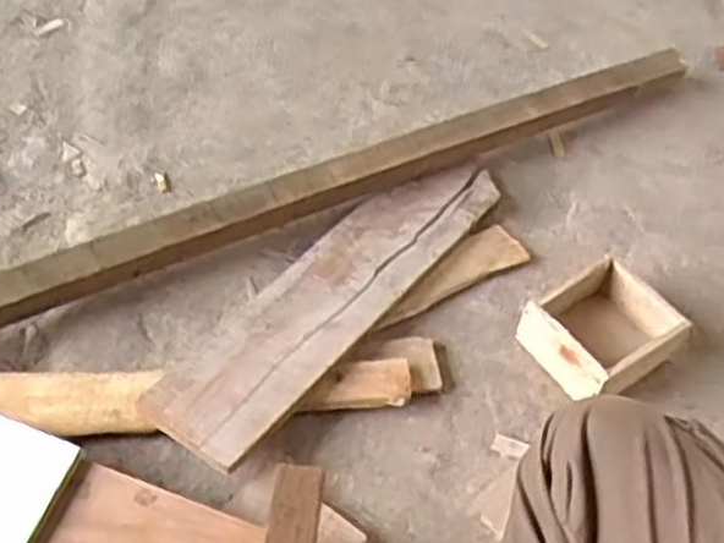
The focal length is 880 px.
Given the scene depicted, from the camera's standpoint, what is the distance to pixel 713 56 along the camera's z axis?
1.366 m

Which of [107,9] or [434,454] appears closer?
[434,454]

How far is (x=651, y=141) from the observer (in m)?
1.210

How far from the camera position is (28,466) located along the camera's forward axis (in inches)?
31.10

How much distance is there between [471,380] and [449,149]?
0.320m

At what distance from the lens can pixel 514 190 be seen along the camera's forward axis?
1140 millimetres

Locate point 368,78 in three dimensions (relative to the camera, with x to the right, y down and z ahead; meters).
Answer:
(0.010, -0.278, 1.264)

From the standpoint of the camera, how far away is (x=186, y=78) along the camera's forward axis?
1.236 m

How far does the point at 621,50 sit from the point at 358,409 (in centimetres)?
81.2

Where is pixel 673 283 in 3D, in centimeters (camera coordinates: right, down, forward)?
(38.1, 1.4, 107.1)

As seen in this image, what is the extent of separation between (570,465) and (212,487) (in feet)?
1.331

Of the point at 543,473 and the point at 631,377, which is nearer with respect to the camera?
the point at 543,473

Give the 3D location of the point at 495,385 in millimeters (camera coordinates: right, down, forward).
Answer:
(145, 124, 948)

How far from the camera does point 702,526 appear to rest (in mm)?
531

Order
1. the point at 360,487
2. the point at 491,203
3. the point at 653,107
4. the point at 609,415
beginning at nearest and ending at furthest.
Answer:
the point at 609,415, the point at 360,487, the point at 491,203, the point at 653,107

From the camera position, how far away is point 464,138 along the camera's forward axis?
1137 mm

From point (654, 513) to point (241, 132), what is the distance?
801mm

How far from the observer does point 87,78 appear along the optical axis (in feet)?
4.062

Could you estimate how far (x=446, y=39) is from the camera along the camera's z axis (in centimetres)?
133.3

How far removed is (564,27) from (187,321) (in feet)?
2.620

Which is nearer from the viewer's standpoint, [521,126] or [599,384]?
[599,384]

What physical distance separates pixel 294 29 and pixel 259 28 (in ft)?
0.169

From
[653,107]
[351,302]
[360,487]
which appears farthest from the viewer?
[653,107]
